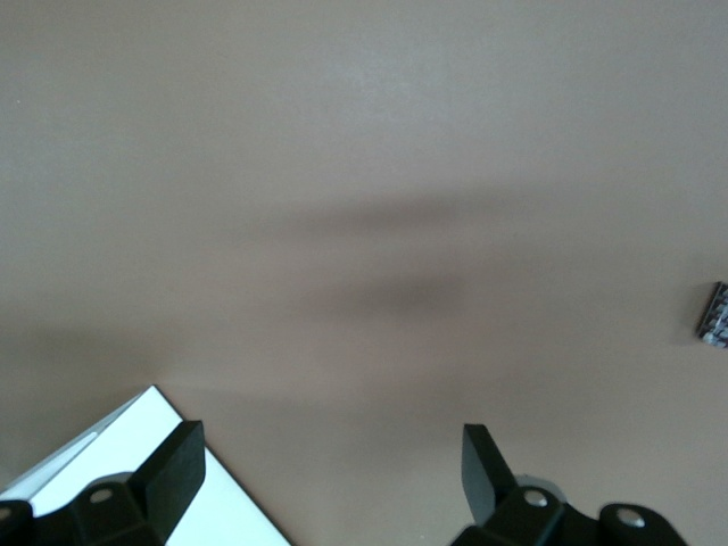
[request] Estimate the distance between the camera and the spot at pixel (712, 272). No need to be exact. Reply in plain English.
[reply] Approximately 44 centimetres.
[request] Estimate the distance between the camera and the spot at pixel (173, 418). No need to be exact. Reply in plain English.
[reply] Approximately 53 centimetres.
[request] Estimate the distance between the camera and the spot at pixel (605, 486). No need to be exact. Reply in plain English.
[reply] Approximately 52 centimetres.
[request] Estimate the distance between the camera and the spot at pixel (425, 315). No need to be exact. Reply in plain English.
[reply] Approximately 48 centimetres.
